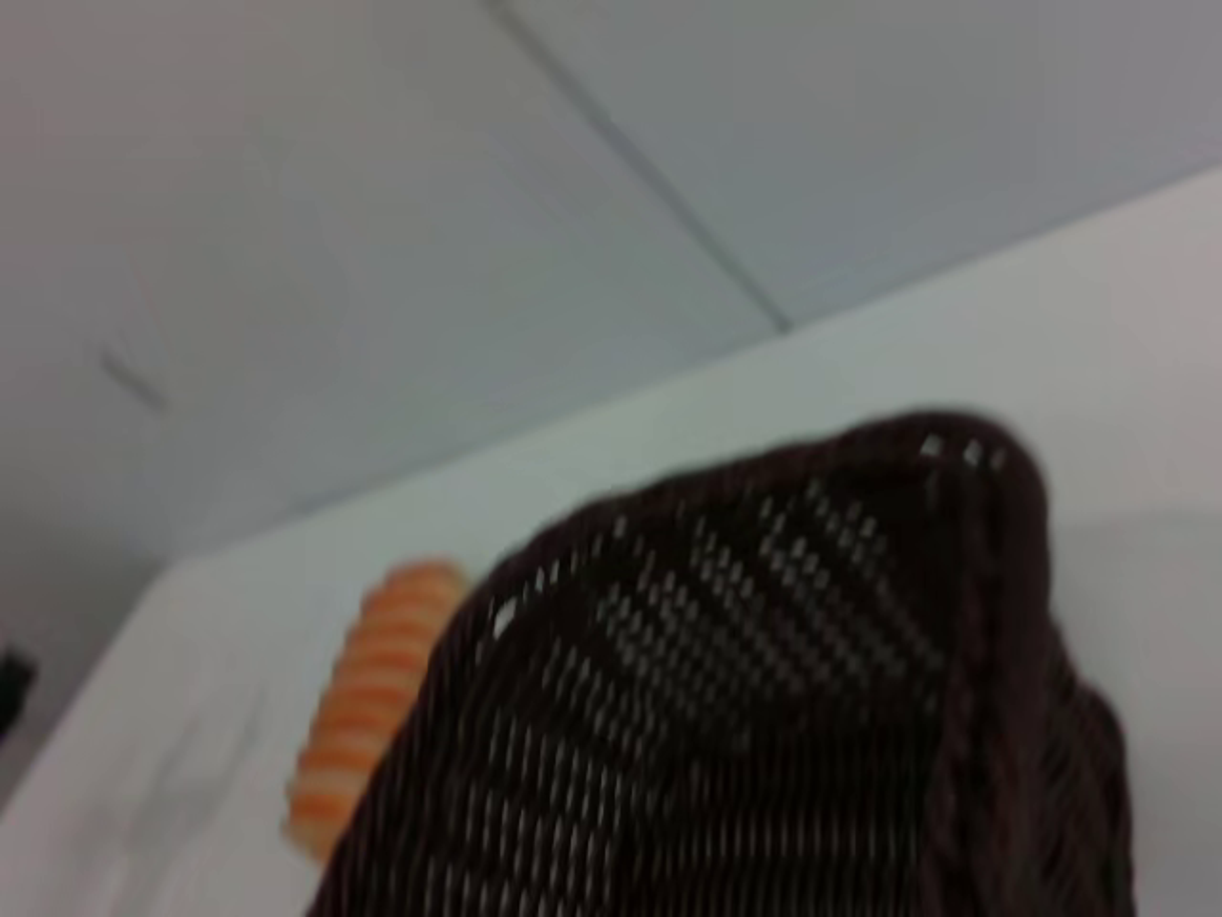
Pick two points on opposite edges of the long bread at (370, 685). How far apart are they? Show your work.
Actual size ≈ 14.0 cm
Endpoints: (295, 840), (433, 557)
Size in the image = √((433 - 295)² + (840 - 557)²) = 315 px
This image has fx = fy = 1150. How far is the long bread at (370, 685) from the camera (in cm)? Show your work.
Depth = focal length × actual size / size in the image = 1150 × 14.0 / 315 = 51.1 cm
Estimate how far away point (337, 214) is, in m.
0.510
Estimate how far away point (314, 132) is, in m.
0.473
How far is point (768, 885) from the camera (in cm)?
33.9
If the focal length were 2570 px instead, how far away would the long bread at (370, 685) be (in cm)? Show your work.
Depth = focal length × actual size / size in the image = 2570 × 14.0 / 315 = 114.2 cm
